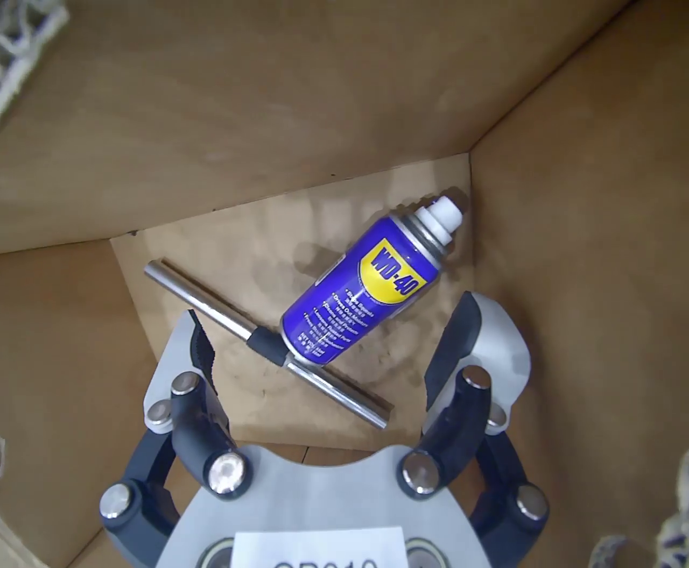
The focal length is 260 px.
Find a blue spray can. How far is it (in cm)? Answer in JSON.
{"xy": [395, 259], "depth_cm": 12.5}
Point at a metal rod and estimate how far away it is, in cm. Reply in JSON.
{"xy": [372, 409], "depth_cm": 19.5}
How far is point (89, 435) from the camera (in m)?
0.195
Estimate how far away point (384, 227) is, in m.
0.128
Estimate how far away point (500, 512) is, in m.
0.065
